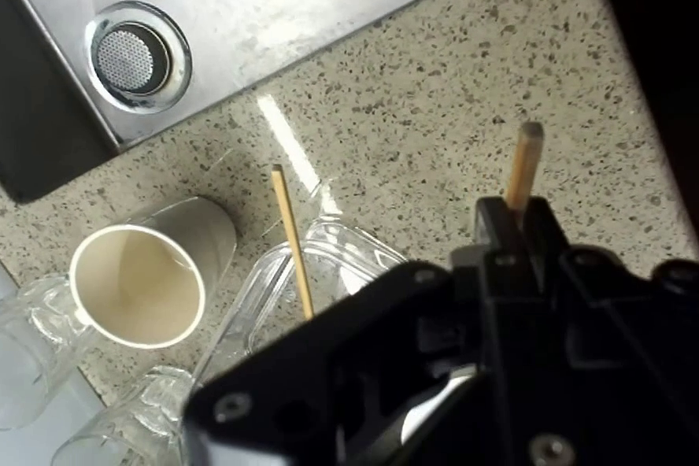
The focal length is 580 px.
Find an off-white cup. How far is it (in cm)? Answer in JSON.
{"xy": [148, 264], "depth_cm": 43.8}
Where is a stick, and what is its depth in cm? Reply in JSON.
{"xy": [299, 260], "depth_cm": 36.5}
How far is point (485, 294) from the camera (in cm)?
11.2
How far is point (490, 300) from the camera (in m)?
0.107
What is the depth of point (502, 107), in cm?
41.2
